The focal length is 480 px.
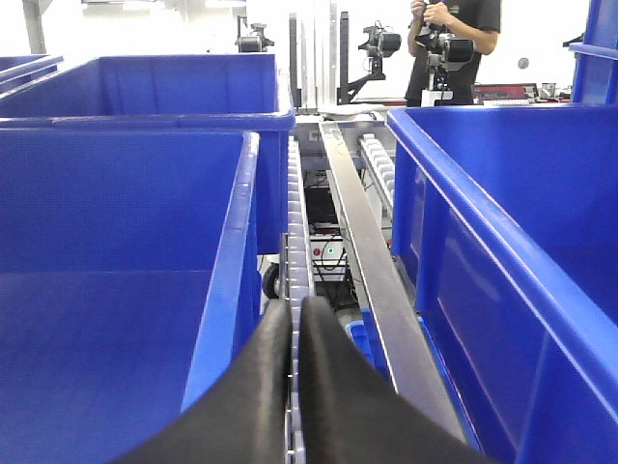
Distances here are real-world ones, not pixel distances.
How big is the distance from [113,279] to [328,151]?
46.2cm

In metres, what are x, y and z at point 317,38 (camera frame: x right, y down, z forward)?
(0.093, -0.789, 2.169)

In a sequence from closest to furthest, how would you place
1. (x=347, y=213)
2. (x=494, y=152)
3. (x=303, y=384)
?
(x=303, y=384), (x=494, y=152), (x=347, y=213)

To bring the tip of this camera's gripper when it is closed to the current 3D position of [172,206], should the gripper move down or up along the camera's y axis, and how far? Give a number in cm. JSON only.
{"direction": "up", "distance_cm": 3.5}

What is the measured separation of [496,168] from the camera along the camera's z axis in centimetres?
52.0

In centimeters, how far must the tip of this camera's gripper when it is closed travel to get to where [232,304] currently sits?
10.9

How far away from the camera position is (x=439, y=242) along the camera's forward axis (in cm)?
39.6

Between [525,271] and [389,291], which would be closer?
[525,271]

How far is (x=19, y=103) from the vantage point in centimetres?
62.4

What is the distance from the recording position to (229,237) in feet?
0.92

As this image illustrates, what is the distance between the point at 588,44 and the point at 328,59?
1.40 m

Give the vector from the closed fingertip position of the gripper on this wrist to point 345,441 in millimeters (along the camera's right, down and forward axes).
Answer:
(6, -1, -59)

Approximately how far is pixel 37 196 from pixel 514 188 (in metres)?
0.50

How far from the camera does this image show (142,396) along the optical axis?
36.2 cm

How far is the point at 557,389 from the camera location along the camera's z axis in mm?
220

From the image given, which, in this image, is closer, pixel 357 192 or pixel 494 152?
pixel 494 152

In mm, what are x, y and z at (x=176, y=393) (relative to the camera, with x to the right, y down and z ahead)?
(-92, 140, 365)

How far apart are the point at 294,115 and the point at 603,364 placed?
1.213 ft

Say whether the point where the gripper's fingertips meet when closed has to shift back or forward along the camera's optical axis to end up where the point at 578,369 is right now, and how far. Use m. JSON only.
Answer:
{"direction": "forward", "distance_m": 0.062}

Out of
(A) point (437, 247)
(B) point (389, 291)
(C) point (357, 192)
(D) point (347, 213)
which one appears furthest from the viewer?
(C) point (357, 192)

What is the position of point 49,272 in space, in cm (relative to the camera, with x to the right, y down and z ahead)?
(-26.5, 6.5, 51.4)

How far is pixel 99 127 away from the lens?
457 millimetres

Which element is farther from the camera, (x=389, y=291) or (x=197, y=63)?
(x=197, y=63)

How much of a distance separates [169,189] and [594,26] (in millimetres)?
866

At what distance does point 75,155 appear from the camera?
0.46m

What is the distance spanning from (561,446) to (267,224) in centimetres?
36.6

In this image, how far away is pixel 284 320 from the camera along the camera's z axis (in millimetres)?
101
